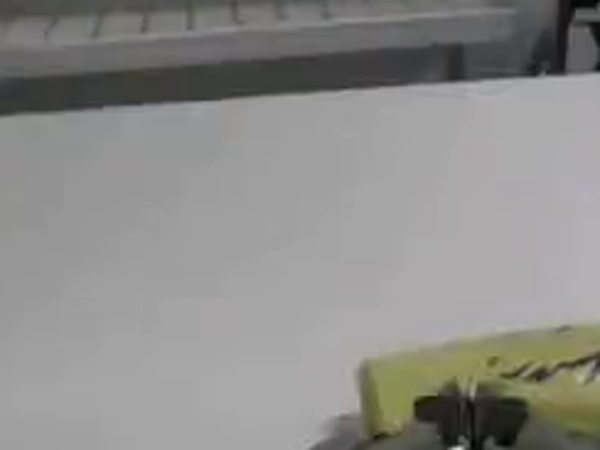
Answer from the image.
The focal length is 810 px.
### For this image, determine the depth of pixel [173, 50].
100.2cm

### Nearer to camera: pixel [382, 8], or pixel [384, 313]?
Pixel [384, 313]

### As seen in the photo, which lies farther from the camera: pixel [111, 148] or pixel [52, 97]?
Pixel [52, 97]

